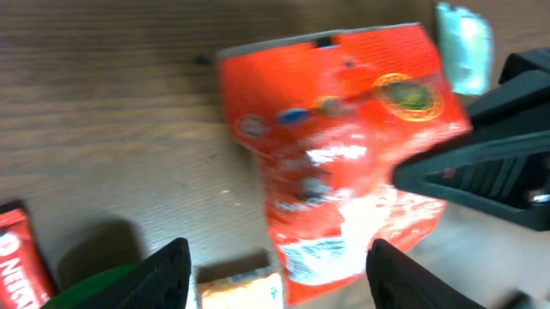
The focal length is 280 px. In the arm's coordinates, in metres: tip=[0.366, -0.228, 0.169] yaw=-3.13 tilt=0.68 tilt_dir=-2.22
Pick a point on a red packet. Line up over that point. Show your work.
Red packet: pixel (17, 263)
Spot straight below the gripper: (189, 202)
Gap right in the picture ≈ -0.116 m
Gap up in the picture ≈ -0.037 m
Picture right, in the arm's axes = (cos(yaw), sin(yaw)) = (cos(-3.13), sin(-3.13)) = (-1.000, -0.012)
Picture up, in the arm's axes = (-sin(yaw), cos(yaw)) = (0.012, -1.000)
Move = gap right × picture right + gap up × picture up = -0.116 × (-1.000, -0.012) + (-0.037) × (0.012, -1.000) = (0.116, 0.038) m
Goal = tip + move = (0.366, -0.228) + (0.116, 0.038) = (0.482, -0.190) m
Length of the move = √(0.116² + 0.038²) = 0.122 m
Lined up before moving (within 0.02 m)? 0.122 ≥ 0.02, so no
